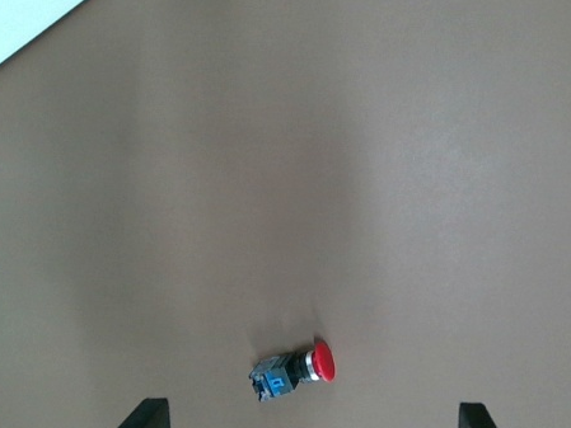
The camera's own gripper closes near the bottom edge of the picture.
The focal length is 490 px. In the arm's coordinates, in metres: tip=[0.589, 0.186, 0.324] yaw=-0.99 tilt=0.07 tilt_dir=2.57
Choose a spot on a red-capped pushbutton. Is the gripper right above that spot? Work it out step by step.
Red-capped pushbutton: at (299, 367)
Where the gripper would land: (357, 249)
Offset right in the image ≈ -0.056 m
Offset up in the image ≈ -0.113 m
Image right, in the arm's axes = (cos(yaw), sin(yaw)) = (cos(-0.99), sin(-0.99)) = (0.549, -0.836)
Image up, in the arm's axes = (-sin(yaw), cos(yaw)) = (0.836, 0.549)
Move = offset right * image right + offset up * image up = -0.056 * (0.549, -0.836) + (-0.113) * (0.836, 0.549) = (-0.125, -0.015) m
Goal = tip + move = (0.589, 0.186) + (-0.125, -0.015) = (0.464, 0.171) m
Length of the move = sqrt((-0.125)^2 + (-0.015)^2) = 0.126 m
Lined up (within 0.02 m)? 0.126 >= 0.02, so no
